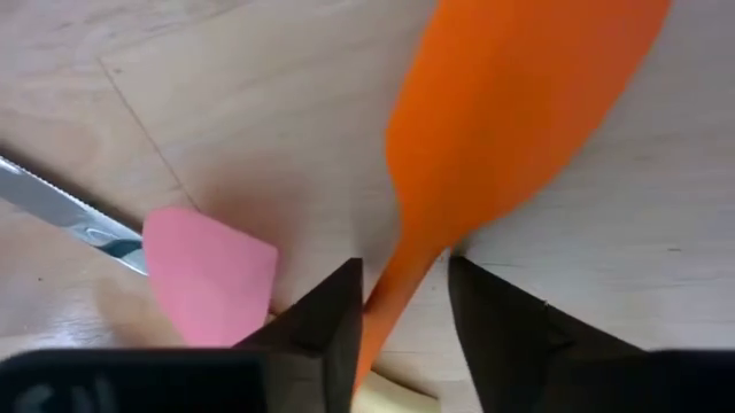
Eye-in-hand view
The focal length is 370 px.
the knife blade seen at x=62, y=207 depth (from camera) (mm)	110
the pink spatula seen at x=210, y=275 depth value (mm)	102
Euclidean distance the pink spatula seen at x=210, y=275 to the orange spatula seen at x=507, y=109 (mm)	86
the surface at x=411, y=330 or the orange spatula seen at x=507, y=109 in front	orange spatula seen at x=507, y=109
camera-to-surface at x=550, y=189 distance (mm)	78
the surface at x=523, y=353 depth value (mm)	64
camera-to-surface at x=678, y=196 distance (mm)	75
the surface at x=188, y=49 distance from lens (mm)	73
